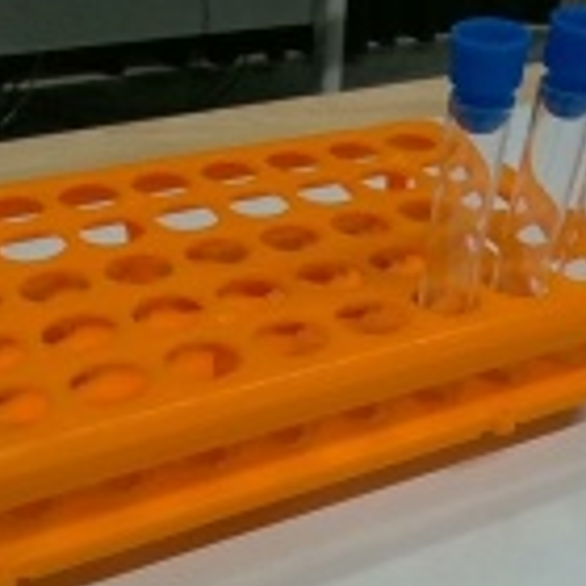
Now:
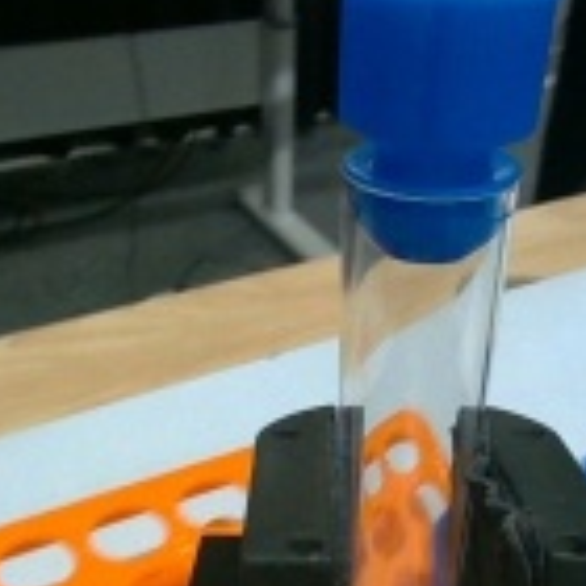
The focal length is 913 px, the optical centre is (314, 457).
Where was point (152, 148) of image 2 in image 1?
[205, 69]
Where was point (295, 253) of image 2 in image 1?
hidden
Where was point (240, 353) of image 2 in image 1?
hidden
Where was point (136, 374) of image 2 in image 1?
hidden
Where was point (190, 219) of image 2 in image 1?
hidden
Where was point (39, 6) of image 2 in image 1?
out of view
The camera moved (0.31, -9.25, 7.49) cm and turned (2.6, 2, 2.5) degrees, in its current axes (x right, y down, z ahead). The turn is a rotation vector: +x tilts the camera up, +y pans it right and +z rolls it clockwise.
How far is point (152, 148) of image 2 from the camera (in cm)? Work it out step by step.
Match in image 1: (205, 69)
Lens distortion: small
Without the rotation = (205, 69) rotated by (-2.6, -2, -2.5) degrees = (159, 121)
Shift in y = 121 - 148 = -27 px
Pixels from centre = 121 - 457 = -336 px
Depth = (focal length * move down - pixels from centre * move ahead) / shift = (913 * (-9.25) - (-336) * 7.49) / (-27) = (-8445.25 - (-2516.64)) / (-27) = -5928.61 / (-27) = 219.6 cm
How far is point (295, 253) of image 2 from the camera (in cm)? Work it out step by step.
Match in image 1: hidden, so can't triangulate
Estimated depth ~ 177.3 cm
